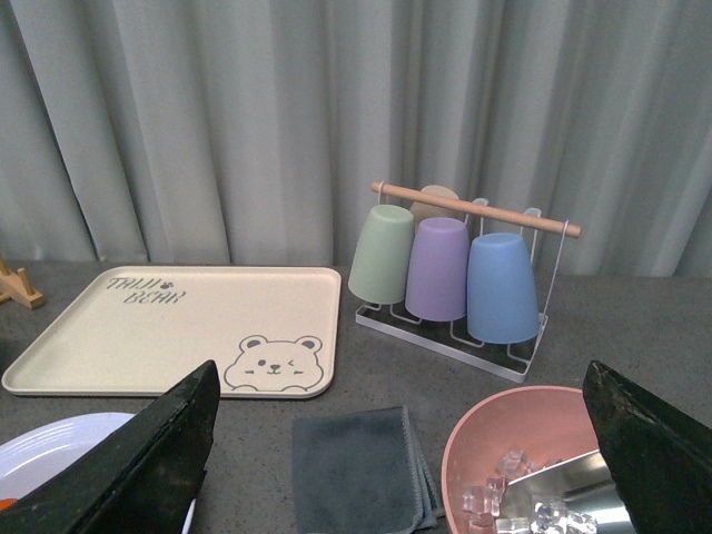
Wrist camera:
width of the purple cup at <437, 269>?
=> Edge to edge, the purple cup at <437, 269> spans 6.6 centimeters.
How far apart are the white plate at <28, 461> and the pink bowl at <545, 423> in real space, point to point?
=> The distance from the white plate at <28, 461> to the pink bowl at <545, 423> is 45.8 centimeters.
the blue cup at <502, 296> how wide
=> The blue cup at <502, 296> has a width of 7.1 centimeters.
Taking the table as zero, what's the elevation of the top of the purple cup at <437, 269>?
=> Measured up from the table, the highest point of the purple cup at <437, 269> is at 16.4 centimeters.
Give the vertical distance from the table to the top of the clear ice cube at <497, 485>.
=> The top of the clear ice cube at <497, 485> is 4.6 centimeters above the table.
